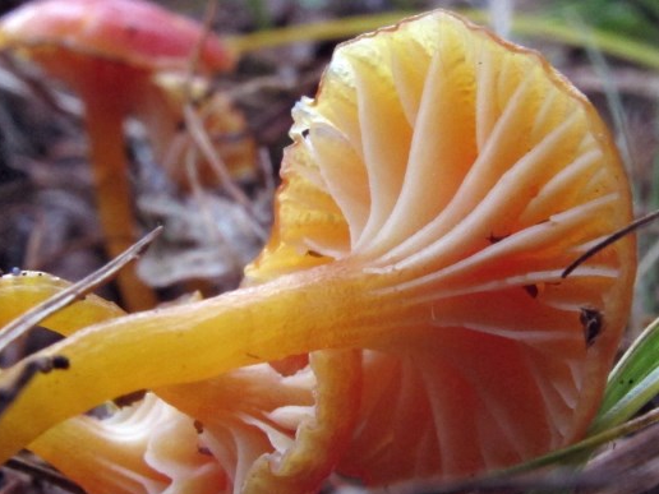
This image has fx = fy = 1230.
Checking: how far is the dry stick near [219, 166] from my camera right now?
10.7 centimetres
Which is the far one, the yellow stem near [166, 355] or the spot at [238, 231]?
The spot at [238, 231]
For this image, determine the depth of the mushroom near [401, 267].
6.0 centimetres
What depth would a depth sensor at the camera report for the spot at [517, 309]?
5.9 centimetres
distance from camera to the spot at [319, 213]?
6.7 centimetres
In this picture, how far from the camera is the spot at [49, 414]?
5.6 centimetres
